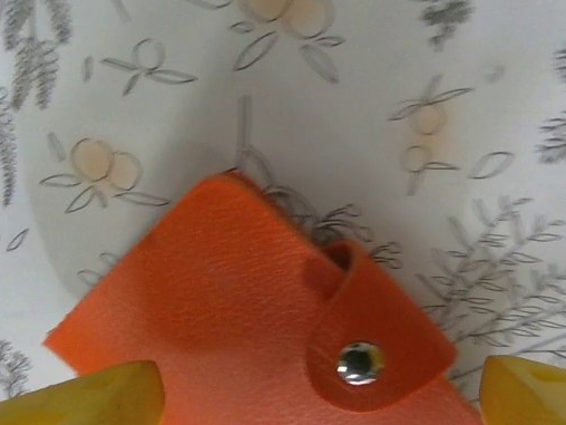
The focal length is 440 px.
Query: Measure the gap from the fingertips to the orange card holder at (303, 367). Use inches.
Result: The orange card holder sits 0.4 inches from the gripper's fingertips.
